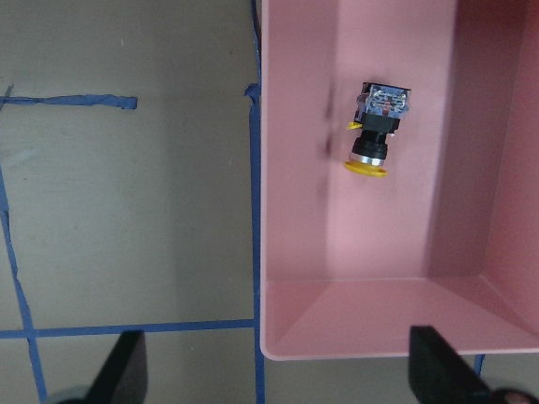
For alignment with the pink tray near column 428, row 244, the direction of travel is right.
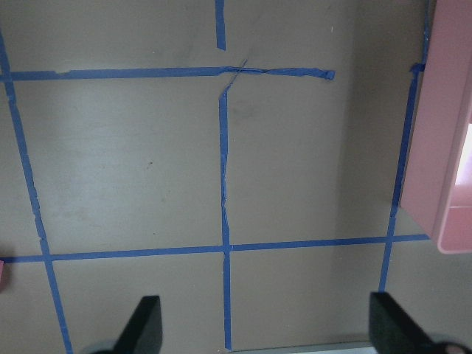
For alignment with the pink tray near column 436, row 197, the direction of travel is right.
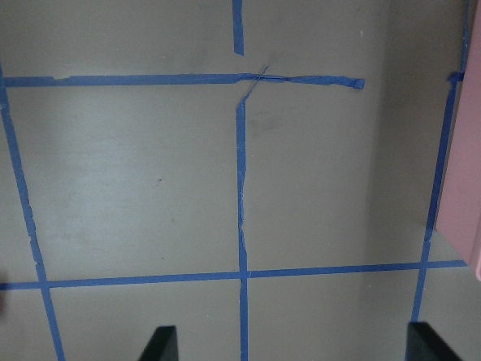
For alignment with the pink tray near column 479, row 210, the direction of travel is right.
